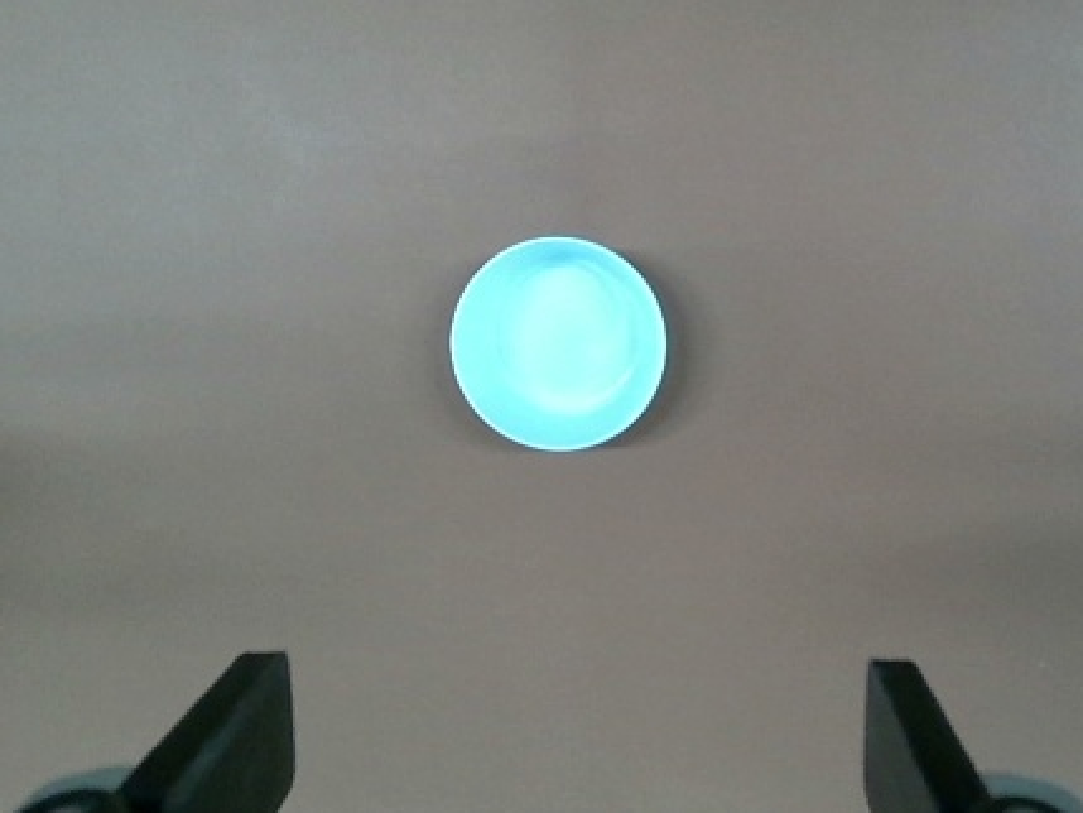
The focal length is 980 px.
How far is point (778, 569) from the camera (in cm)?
59.3
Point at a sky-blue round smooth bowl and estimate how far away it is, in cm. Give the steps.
Position in the image: (559, 337)
Edges: (450, 344), (665, 344)
Apparent size = 665 - 450 = 215 px
Actual size ≈ 12.3 cm
Distance from the camera = focal length * actual size / apparent size = 980 * 12.3 / 215 = 56.1 cm
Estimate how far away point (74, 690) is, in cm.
62.1
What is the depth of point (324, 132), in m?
0.582
